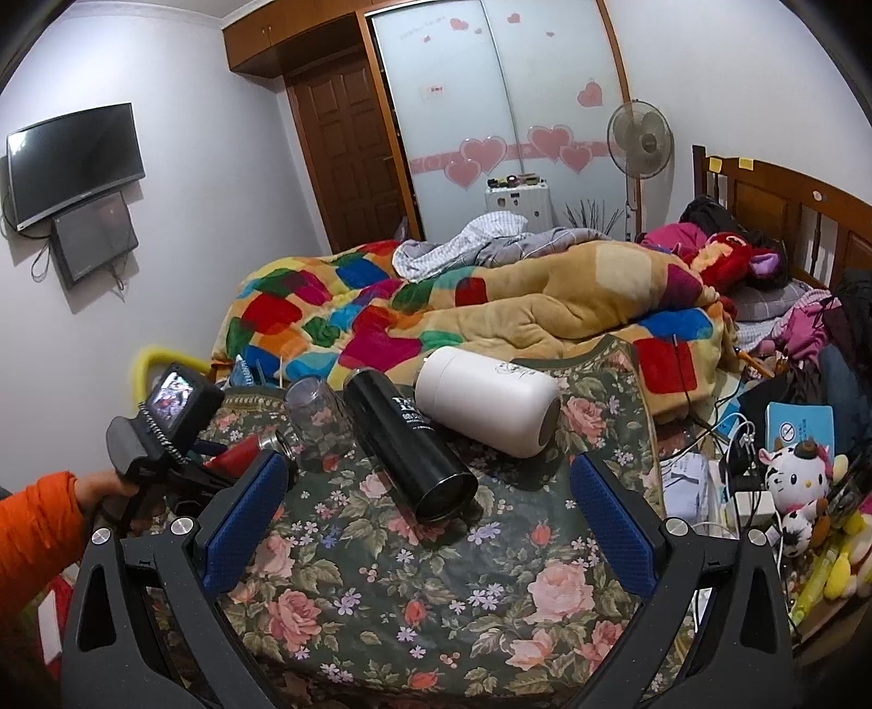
will need to grip the white tumbler at (504,404), how wide is it
[1] 8 cm [2] 4 cm
=> 1
Please check if the black tumbler at (437,486)'s width goes beyond 10 cm.
[1] Yes [2] No
=> 2
What's the physical length of the white tumbler at (504,404)?
[1] 8 cm [2] 14 cm
=> 2
Which object, the white tumbler at (504,404) or the colourful quilt at (328,316), has more distance to the camera?
[1] the white tumbler [2] the colourful quilt
=> 2
What is the distance between the camera and the black tumbler at (437,486)?
[1] 46 cm [2] 13 cm [3] 25 cm
=> 3
